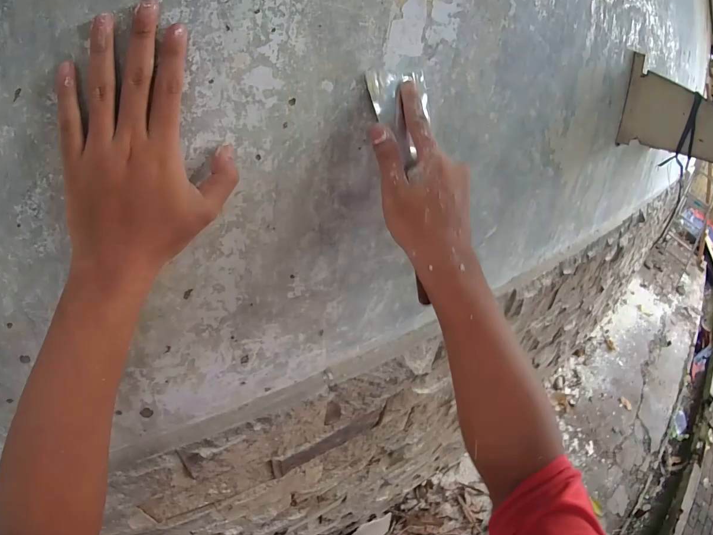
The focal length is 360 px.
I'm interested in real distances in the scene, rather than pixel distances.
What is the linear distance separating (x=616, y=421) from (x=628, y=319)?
119.0 cm

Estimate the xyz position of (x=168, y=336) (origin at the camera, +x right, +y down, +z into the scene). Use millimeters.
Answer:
(-158, 58, 274)

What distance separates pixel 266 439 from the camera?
410mm

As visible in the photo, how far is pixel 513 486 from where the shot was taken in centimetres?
23.4

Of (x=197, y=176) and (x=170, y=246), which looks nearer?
(x=170, y=246)

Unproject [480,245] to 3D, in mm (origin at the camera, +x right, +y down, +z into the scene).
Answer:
(180, -32, 505)

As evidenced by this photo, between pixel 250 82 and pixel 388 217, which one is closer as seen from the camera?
pixel 250 82

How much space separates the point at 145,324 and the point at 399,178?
23.0 cm

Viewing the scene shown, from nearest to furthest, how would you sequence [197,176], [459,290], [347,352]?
[197,176], [459,290], [347,352]

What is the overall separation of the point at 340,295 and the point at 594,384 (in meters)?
2.309

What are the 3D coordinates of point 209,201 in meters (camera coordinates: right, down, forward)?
(-0.090, -0.041, 0.209)

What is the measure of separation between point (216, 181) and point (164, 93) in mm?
65

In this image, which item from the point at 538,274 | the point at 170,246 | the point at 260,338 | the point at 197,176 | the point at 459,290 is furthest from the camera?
the point at 538,274

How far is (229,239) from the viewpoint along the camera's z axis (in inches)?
10.52

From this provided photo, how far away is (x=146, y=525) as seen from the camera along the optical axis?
0.369m

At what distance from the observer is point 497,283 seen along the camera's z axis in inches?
24.35

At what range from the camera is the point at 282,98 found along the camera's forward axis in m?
0.231

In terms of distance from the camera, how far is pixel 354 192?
1.041ft

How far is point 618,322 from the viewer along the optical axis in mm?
2404

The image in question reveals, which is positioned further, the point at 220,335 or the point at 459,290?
the point at 220,335

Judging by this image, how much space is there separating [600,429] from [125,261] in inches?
91.89

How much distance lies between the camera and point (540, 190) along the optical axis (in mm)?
541

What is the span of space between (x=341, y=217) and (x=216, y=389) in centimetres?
21.8
